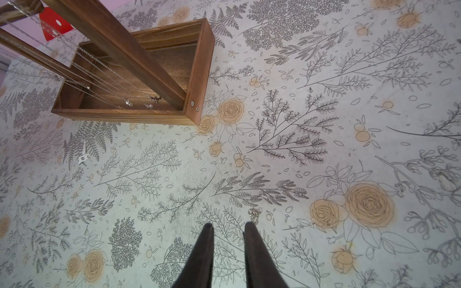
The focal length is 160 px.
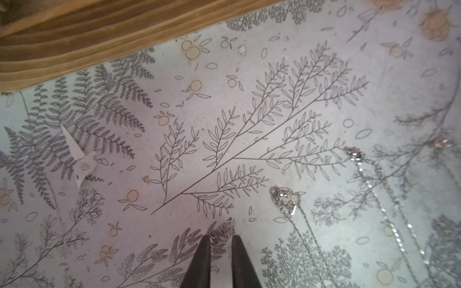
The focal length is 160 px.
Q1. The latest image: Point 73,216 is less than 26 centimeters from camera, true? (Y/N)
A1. Y

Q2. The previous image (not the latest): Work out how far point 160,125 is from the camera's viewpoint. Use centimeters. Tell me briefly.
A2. I'd estimate 25.1 centimeters.

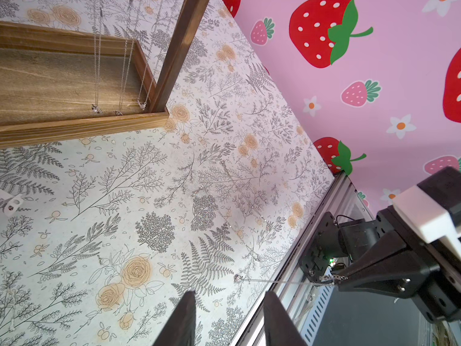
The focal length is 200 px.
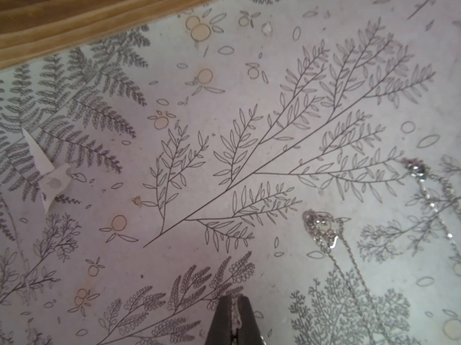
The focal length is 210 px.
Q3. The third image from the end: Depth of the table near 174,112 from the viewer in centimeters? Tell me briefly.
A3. Somewhere near 11.6 centimeters.

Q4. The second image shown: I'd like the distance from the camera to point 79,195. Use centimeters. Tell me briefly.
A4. Depth: 11.8 centimeters.

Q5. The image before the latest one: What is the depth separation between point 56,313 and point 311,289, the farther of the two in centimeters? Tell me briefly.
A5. Roughly 20.0 centimeters.

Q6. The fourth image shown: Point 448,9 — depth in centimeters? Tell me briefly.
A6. Its depth is about 10.3 centimeters.

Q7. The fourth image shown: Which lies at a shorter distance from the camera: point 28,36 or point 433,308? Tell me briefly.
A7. Point 433,308 is closest.

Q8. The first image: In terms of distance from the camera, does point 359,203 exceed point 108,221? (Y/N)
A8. N

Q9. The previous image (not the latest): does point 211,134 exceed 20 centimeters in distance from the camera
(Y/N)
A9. Y

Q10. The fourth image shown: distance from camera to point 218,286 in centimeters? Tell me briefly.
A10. Approximately 10.3 centimeters.

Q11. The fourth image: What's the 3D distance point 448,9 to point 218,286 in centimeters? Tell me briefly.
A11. 16.9 centimeters or so.

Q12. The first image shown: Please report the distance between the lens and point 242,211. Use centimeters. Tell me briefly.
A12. 19.2 centimeters.

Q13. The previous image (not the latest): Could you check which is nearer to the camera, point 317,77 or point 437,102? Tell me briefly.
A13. I'd say point 437,102.

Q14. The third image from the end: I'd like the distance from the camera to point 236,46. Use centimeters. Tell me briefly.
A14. Roughly 11.6 centimeters.

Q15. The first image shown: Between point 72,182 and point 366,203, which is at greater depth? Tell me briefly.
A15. Point 72,182 is further away.

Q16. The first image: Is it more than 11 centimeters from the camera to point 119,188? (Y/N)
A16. Y

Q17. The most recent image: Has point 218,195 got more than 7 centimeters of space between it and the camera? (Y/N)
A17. Y

